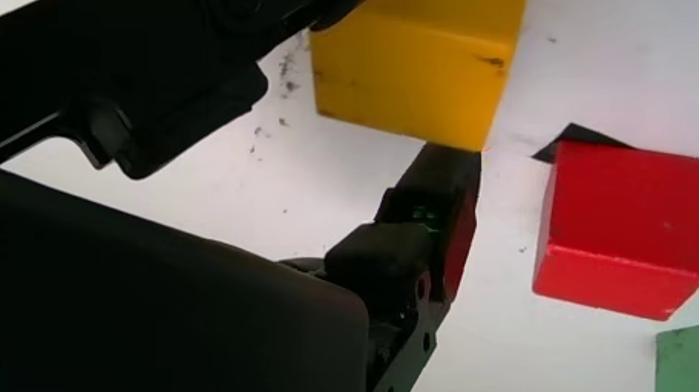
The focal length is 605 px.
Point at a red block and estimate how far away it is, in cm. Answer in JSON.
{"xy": [620, 229], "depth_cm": 20.3}
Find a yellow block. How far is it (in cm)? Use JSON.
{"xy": [425, 40], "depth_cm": 14.1}
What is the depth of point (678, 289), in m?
0.199
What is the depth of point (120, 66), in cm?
8.0
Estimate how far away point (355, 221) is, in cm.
34.7
